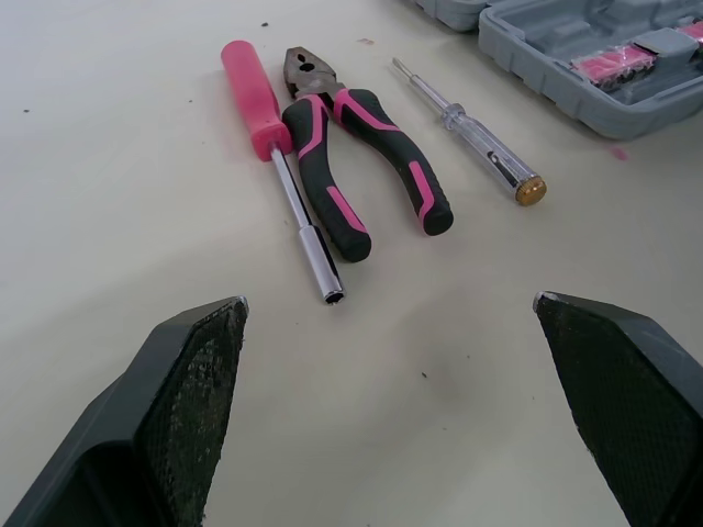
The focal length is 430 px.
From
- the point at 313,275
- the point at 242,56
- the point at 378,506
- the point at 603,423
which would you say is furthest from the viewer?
the point at 242,56

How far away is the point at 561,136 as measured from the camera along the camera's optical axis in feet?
0.690

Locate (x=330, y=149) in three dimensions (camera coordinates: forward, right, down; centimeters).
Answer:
(21.0, -1.2, -5.7)

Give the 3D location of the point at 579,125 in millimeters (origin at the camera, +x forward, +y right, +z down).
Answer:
(215, 113, -70)

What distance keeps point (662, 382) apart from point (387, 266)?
11.0 centimetres

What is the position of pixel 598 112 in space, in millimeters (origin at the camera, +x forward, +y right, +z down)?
(197, 112, -71)

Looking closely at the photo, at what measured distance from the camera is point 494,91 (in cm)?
23.3

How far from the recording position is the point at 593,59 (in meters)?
0.215

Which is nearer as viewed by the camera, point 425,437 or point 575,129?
point 425,437

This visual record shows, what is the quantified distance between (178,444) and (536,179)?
0.161 meters

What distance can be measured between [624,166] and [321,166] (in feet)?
0.456

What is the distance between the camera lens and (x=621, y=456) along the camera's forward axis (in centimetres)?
7.2

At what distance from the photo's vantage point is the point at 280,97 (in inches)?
9.35

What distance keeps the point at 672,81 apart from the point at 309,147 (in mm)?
189

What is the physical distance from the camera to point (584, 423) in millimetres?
82

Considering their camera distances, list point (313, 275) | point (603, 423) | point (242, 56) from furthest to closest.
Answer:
point (242, 56)
point (313, 275)
point (603, 423)

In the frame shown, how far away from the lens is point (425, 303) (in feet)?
0.507

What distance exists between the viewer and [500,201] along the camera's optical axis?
18.6cm

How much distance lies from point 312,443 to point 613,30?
0.272 metres

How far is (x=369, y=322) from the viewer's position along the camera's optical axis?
15.1 centimetres

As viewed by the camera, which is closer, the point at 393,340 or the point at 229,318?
the point at 229,318

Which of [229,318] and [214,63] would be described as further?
[214,63]

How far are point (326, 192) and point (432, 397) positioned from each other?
0.086 m
